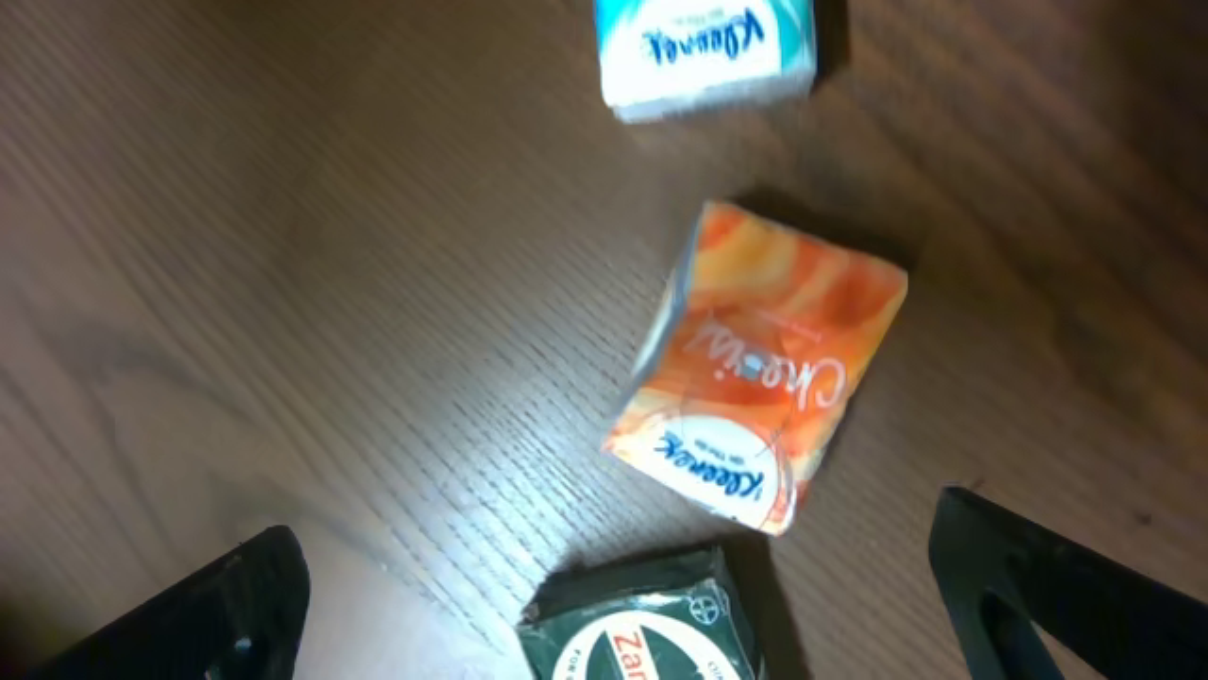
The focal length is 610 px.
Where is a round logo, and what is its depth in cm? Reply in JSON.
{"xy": [652, 620], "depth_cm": 16.7}
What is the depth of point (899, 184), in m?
0.163
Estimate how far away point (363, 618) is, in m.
0.222
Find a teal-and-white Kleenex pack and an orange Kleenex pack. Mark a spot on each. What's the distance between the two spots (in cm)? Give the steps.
Teal-and-white Kleenex pack: pixel (708, 55), depth ≈ 14.7 cm
Orange Kleenex pack: pixel (765, 369), depth ≈ 14.5 cm
Difference across the image ≈ 7.6 cm
Depth difference = 14.7 - 14.5 = 0.2 cm
Total distance = √(difference across the image² + depth difference²) = √(7.6² + 0.2²) = 7.6 cm
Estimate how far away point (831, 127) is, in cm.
16.7
